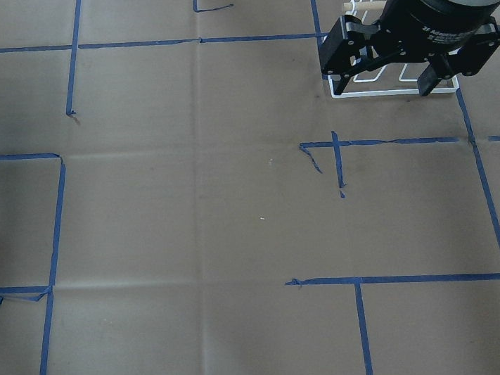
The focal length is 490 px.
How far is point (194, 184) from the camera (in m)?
0.858
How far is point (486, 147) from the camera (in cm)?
85.9
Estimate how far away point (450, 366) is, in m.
0.720
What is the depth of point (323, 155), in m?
0.866
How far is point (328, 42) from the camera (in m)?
0.455
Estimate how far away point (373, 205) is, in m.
0.828
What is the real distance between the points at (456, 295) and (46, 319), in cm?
63.9
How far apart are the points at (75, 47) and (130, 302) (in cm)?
51.9
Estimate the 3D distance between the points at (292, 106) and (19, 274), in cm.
56.1
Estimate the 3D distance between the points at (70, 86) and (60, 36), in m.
0.125
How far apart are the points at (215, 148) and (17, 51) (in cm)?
45.8
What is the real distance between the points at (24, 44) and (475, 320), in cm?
94.0
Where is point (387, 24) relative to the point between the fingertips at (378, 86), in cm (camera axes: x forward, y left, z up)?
-11.1, 3.6, 3.6
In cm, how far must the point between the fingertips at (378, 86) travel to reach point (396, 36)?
12.3
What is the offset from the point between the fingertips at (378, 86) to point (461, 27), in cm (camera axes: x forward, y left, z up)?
-15.3, -0.4, 2.2
